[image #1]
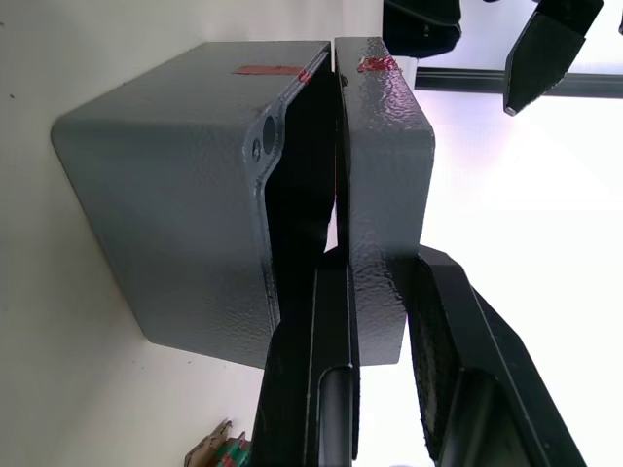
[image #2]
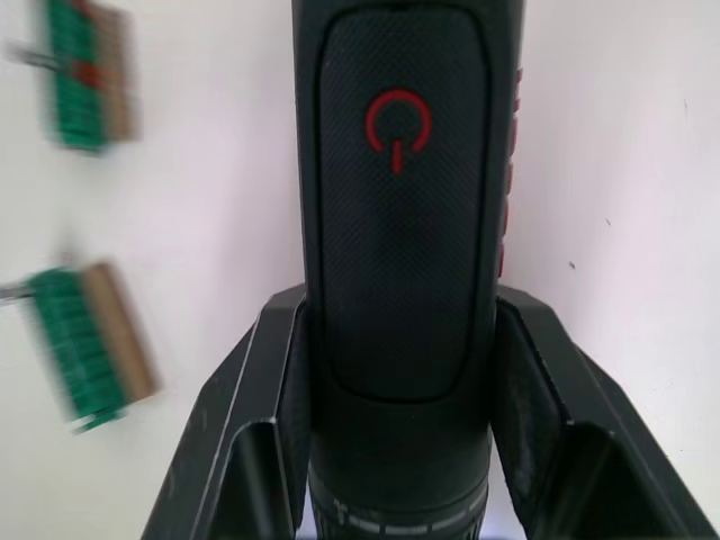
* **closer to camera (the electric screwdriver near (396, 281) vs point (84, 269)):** electric screwdriver near (396, 281)
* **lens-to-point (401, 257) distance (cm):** 7
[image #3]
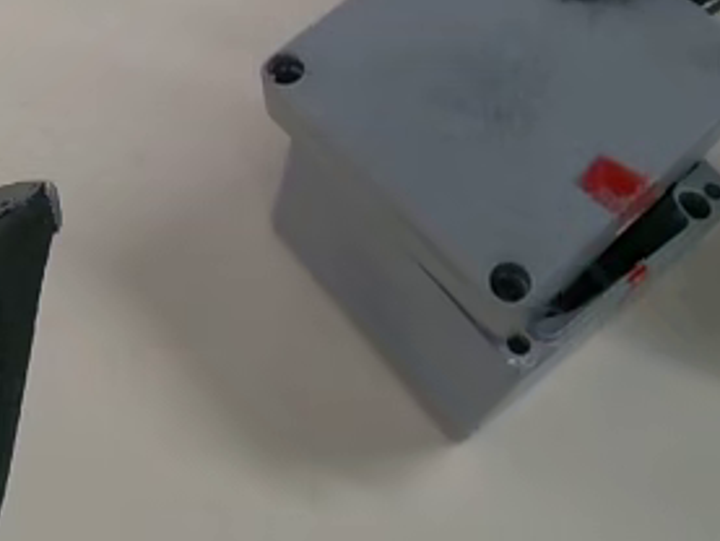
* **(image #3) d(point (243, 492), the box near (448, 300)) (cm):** 6
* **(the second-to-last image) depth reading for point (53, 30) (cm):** 12
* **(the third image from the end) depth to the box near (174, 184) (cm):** 7
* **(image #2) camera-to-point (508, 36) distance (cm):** 6
